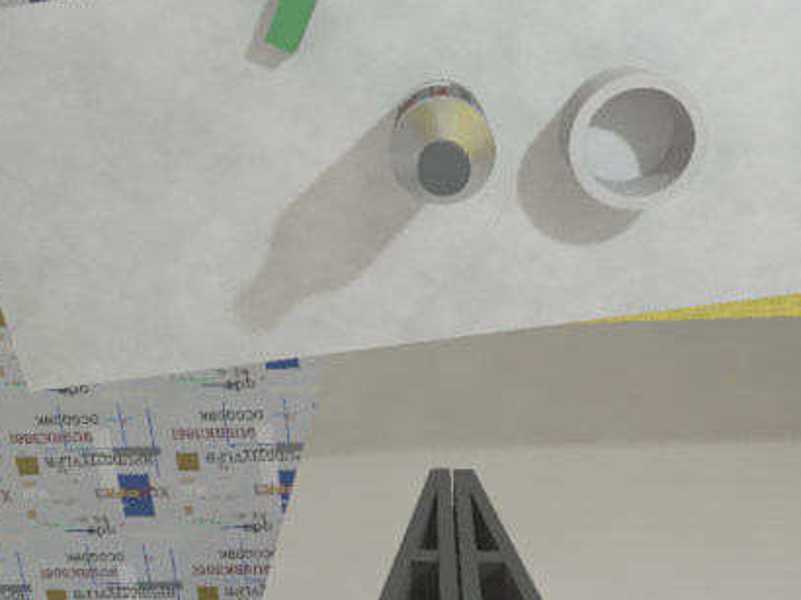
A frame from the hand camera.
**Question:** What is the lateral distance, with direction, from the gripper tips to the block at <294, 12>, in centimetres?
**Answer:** Roughly 9.7 cm left for the block at <294, 12>.

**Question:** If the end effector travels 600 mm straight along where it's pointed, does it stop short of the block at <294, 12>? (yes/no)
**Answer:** no

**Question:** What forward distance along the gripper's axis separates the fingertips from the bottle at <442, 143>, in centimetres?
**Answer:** Looks like 29.8 cm.

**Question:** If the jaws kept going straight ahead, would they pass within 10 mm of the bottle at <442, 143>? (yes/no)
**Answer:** no

